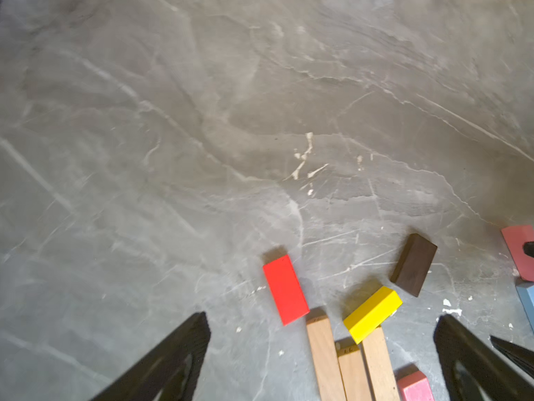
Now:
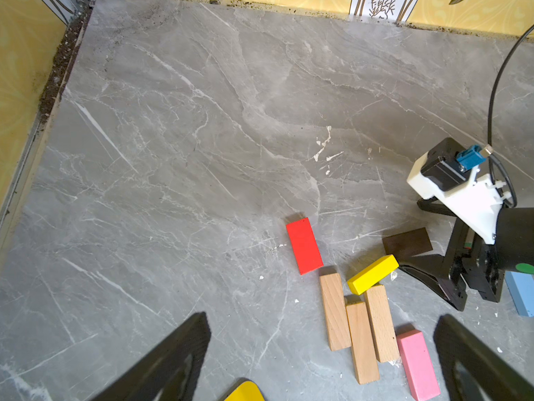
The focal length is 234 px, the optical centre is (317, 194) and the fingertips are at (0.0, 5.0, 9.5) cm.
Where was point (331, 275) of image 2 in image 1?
[319, 322]
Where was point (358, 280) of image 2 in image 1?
[356, 326]
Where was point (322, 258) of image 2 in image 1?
[308, 301]
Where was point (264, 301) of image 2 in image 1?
[244, 357]
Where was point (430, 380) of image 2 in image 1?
out of view
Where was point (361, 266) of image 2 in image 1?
[355, 304]
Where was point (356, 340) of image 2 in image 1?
[351, 396]
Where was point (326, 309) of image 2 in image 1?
[315, 363]
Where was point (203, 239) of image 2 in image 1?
[166, 291]
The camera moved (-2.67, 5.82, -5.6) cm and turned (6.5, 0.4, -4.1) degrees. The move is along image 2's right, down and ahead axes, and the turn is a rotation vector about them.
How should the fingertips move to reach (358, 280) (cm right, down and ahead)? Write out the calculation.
In image 1: (356, 326)
Lens distortion: small
Without the rotation = (356, 326) rotated by (-6.5, -0.4, 4.1) degrees = (346, 366)
Disparity in y = 366 - 280 = 86 px
Pixels from centre = 366 - 194 = 172 px
Depth = (focal length × move down - pixels from centre × move ahead) / disparity = (234 × 5.82 - 172 × (-5.6)) / 86 = (1361.88 - (-963.2)) / 86 = 2325.08 / 86 = 27.0 cm
Right of the camera ≈ 4.8 cm
Down from the camera ≈ 9.3 cm
Offset = (right, down, depth) - fingertips = (4.8, 9.3, 27.0) - (0.0, 5.0, 9.5) = (4.8, 4.3, 17.5) cm
Between the fingers? no
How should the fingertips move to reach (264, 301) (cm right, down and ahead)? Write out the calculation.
In image 1: (244, 357)
Lens distortion: small
Without the rotation = (244, 357) rotated by (-6.5, -0.4, 4.1) degrees = (222, 394)
Disparity in y = 394 - 301 = 93 px
Pixels from centre = 394 - 194 = 200 px
Depth = (focal length × move down - pixels from centre × move ahead) / disparity = (234 × 5.82 - 200 × (-5.6)) / 93 = (1361.88 - (-1120)) / 93 = 2481.88 / 93 = 26.7 cm
Right of the camera ≈ -6.1 cm
Down from the camera ≈ 11.4 cm
Offset = (right, down, depth) - fingertips = (-6.1, 11.4, 26.7) - (0.0, 5.0, 9.5) = (-6.1, 6.4, 17.2) cm
Between the fingers? no
